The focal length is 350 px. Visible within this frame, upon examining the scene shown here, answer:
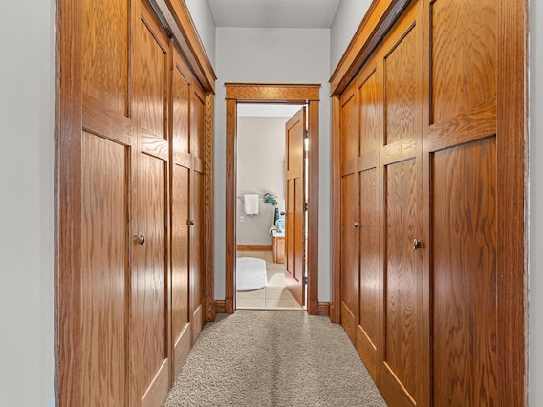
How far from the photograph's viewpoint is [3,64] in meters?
0.63

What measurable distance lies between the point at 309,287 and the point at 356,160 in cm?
132

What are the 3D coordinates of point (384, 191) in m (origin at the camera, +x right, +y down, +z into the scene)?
(0.63, -0.07, 1.99)

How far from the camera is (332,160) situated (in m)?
3.17

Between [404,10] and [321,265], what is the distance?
2187 millimetres

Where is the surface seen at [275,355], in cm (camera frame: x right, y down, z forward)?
(3, 104, 241)

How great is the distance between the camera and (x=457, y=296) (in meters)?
1.24

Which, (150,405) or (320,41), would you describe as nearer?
(150,405)

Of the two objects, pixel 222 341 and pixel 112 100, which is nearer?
pixel 112 100

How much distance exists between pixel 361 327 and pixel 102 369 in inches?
69.5

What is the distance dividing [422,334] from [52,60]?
1.60 m

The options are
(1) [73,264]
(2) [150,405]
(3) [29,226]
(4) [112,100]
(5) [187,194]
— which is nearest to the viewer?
(3) [29,226]

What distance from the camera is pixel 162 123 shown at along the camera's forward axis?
185cm

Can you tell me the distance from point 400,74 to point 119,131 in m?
1.34

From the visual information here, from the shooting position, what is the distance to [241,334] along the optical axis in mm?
2782

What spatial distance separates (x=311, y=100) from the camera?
3.29 meters

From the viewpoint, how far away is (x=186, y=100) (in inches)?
95.4

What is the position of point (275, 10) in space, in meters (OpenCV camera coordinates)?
(0.03, -1.61, 2.96)

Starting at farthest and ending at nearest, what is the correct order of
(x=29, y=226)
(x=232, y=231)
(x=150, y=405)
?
(x=232, y=231), (x=150, y=405), (x=29, y=226)

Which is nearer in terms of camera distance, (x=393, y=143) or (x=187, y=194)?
(x=393, y=143)

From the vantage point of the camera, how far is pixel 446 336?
1.32m

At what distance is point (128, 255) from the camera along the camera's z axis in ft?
4.54

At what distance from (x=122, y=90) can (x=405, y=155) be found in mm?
1267
